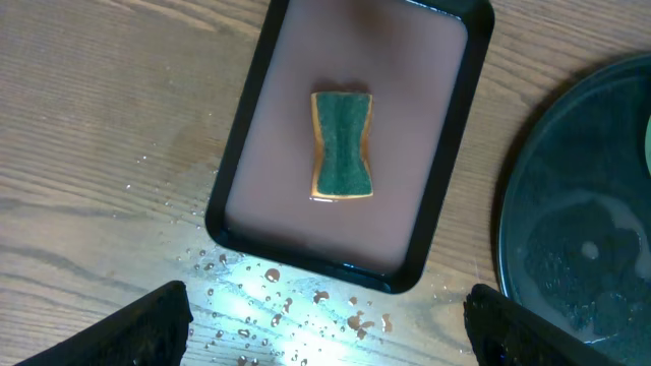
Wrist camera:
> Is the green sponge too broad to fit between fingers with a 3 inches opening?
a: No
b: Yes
a
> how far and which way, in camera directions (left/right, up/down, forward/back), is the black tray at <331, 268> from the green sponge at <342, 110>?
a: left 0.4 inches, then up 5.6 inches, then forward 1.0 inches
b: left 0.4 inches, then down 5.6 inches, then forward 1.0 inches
b
